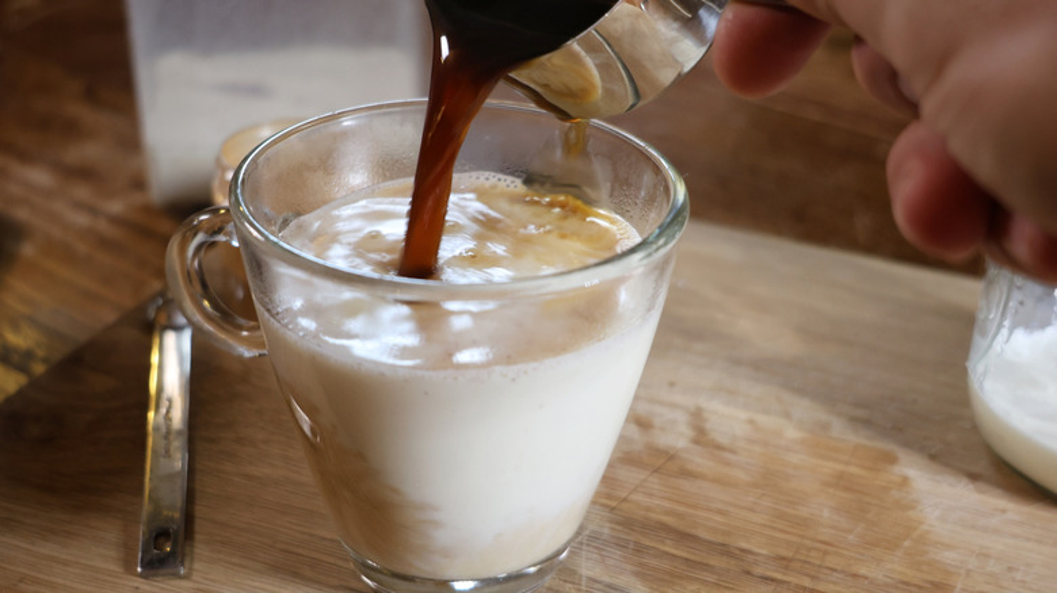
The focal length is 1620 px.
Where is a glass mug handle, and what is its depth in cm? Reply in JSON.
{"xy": [201, 287], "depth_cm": 36.1}
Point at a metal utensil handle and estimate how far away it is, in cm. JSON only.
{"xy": [166, 444], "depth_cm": 38.0}
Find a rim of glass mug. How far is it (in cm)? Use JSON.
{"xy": [465, 290], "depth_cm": 29.6}
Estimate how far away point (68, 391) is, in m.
0.40
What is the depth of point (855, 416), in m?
0.41
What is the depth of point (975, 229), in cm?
30.1
